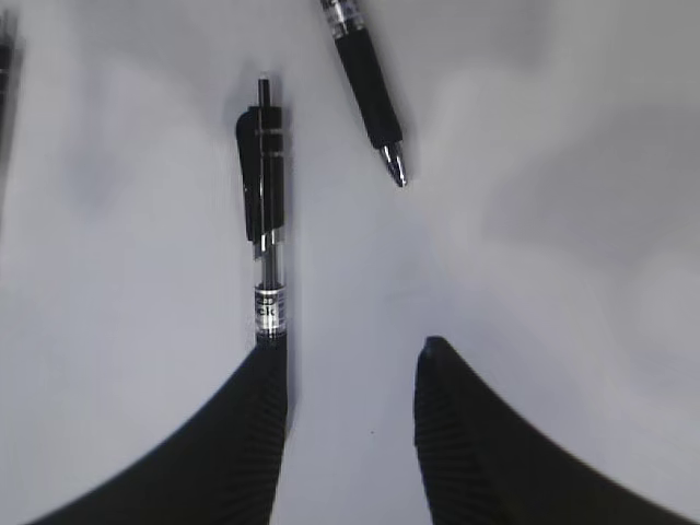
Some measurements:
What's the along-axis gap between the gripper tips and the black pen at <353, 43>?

Roughly 3.5 in ahead of the tips.

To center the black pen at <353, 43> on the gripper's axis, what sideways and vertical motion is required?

It's 0.2 in right and 2.3 in up in the gripper's frame.

